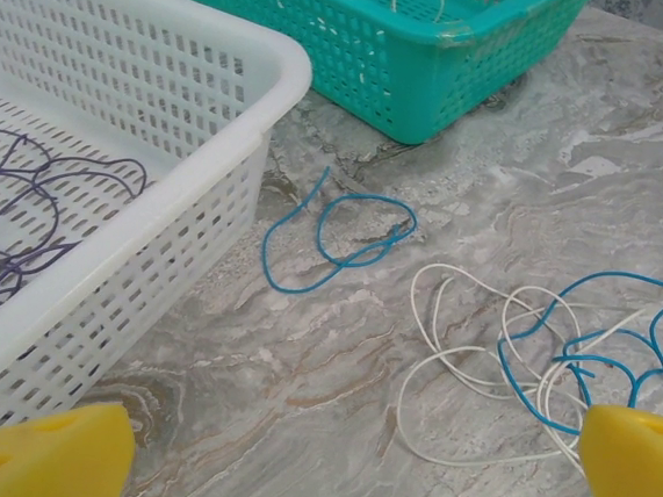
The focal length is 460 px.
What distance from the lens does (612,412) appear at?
81 millimetres

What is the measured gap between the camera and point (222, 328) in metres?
0.242

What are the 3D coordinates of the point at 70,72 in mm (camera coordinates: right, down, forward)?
(-178, -120, 318)

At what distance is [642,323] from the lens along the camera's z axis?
236 millimetres

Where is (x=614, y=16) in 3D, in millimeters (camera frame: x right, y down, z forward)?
(280, -229, 441)

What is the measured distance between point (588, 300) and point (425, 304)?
9.1 cm

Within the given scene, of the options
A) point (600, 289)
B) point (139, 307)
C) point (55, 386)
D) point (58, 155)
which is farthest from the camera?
point (58, 155)

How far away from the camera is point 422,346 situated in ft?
0.763

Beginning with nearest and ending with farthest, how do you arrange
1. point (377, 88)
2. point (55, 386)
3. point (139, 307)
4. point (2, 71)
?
point (55, 386), point (139, 307), point (377, 88), point (2, 71)

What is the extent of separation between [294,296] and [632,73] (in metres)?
0.354

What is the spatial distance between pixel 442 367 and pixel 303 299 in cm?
8.3

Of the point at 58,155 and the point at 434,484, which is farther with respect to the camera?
the point at 58,155

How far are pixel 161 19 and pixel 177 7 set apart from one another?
0.013 m

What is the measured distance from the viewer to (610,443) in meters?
0.081

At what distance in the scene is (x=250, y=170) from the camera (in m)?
0.225

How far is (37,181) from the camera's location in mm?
304

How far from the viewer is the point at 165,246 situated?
0.645ft

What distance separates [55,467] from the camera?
0.073m

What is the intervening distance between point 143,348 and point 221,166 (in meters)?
0.123

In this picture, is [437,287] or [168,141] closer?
[437,287]

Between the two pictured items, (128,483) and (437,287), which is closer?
(128,483)

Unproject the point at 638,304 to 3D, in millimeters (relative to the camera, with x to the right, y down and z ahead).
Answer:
(170, 31, 243)
